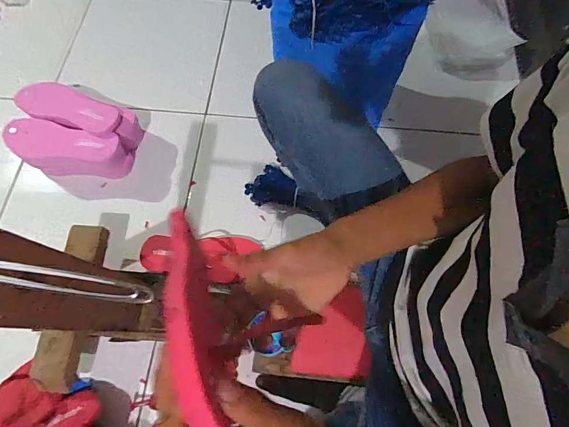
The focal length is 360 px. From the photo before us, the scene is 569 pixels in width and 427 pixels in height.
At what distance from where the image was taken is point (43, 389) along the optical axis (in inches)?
25.44

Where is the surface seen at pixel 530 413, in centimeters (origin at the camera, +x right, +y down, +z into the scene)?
(14.0, 11.3, 20.5)

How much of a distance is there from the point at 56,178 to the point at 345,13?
683mm

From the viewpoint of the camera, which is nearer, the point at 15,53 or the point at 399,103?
the point at 399,103

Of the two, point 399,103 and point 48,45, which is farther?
point 48,45

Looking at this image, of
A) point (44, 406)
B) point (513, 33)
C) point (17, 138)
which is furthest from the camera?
point (513, 33)

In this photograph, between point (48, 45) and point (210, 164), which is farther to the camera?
point (48, 45)

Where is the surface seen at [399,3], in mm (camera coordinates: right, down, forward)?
(207, -379, 631)

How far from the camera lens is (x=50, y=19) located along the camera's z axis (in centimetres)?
104.0

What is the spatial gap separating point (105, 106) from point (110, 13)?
508 millimetres

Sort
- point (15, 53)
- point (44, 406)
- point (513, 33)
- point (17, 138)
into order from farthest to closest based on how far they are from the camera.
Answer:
point (15, 53)
point (513, 33)
point (17, 138)
point (44, 406)

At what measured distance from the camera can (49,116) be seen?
0.78 m

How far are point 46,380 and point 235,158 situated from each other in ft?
1.78

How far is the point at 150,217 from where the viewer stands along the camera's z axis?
79.9cm

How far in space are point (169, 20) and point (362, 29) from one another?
672 mm

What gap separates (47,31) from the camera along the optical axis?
41.23 inches

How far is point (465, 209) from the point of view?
39.8 centimetres

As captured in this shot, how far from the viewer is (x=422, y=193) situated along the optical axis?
412 millimetres

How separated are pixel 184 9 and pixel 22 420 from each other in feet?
3.35

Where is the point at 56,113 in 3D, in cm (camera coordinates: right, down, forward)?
(-47.9, -21.3, 78.2)

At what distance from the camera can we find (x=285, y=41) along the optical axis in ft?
2.30

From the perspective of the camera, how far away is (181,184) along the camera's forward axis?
0.82m

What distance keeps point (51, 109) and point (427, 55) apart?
0.89 meters
